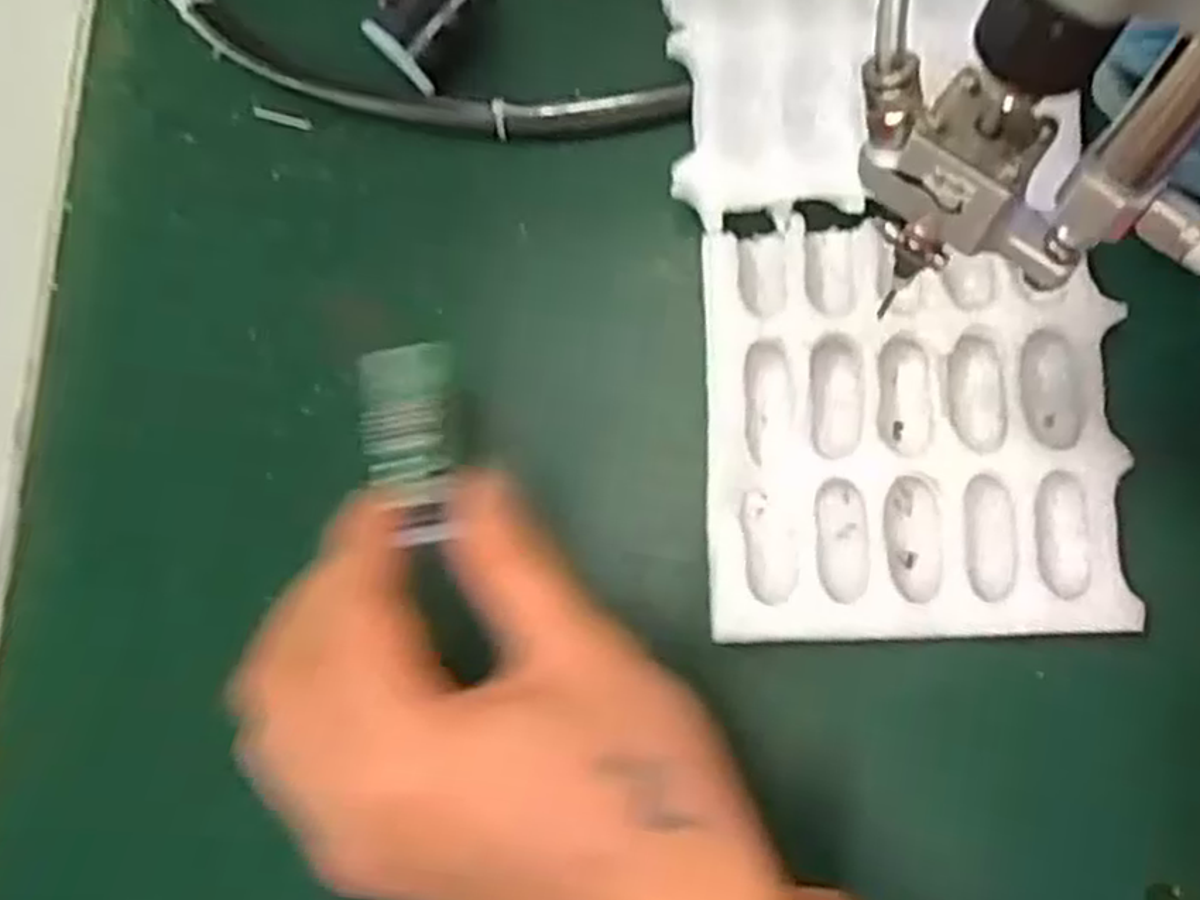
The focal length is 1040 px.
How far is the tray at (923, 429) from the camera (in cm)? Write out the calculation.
Opposite edges: (707, 456), (1131, 456)
Actual size ≈ 13.6 cm
Size in the image = 1131 − 707 = 424 px
Distance from the camera = focal length × actual size / size in the image = 1040 × 13.6 / 424 = 33.4 cm
